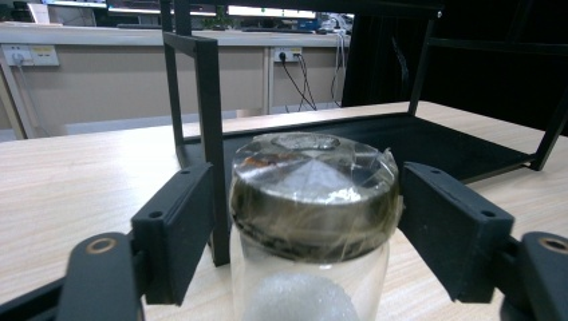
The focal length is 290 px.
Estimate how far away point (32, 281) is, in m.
0.172
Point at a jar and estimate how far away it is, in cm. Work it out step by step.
Location: (314, 203)
Edges: (233, 226), (395, 226)
Size in the image = 395 - 233 = 162 px
Physical size ~ 4.1 cm
Depth = focal length * physical size / size in the image = 290 * 4.1 / 162 = 7.3 cm
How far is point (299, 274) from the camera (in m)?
0.079
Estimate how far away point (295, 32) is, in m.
1.687
